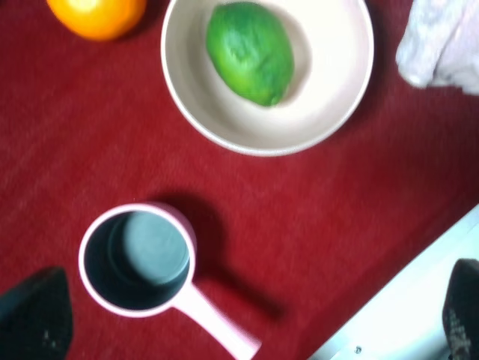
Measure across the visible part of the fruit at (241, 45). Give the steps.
Real size ≈ 7.2 cm
Opposite edges: (207, 31), (294, 69)
Size in the image = √((294 - 207)² + (69 - 31)²) = 95 px
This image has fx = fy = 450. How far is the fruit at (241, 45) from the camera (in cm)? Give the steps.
Depth = focal length · real size / size in the image = 450 · 7.2 / 95 = 34.1 cm
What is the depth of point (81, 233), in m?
0.405
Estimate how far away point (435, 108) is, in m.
0.395
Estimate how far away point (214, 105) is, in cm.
37.5
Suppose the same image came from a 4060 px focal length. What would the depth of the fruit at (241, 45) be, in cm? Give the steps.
Depth = focal length · real size / size in the image = 4060 · 7.2 / 95 = 307.7 cm
